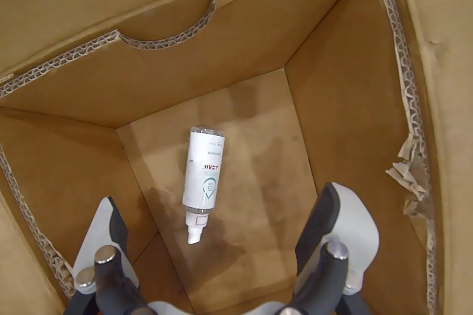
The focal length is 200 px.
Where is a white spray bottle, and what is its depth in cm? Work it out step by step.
Pixel: (203, 170)
Edge pixels: (195, 244), (208, 128)
Size in the image = sqrt((208 - 195)^2 + (244 - 128)^2) = 117 px
Actual size: about 13.7 cm
Distance from the camera = focal length * actual size / size in the image = 200 * 13.7 / 117 = 23.4 cm
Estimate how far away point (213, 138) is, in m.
0.21
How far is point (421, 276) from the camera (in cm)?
12.6
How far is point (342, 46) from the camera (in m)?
0.13
